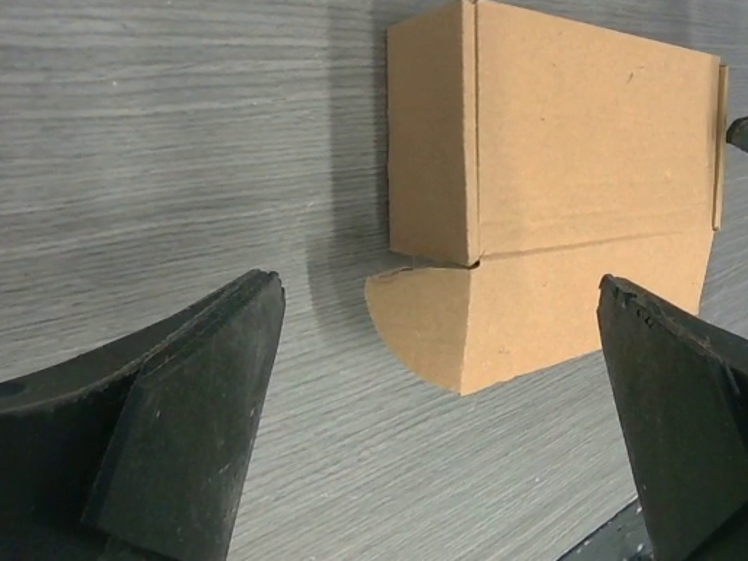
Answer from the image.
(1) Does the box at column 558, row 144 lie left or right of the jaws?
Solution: right
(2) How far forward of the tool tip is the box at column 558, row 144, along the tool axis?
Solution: 81 millimeters
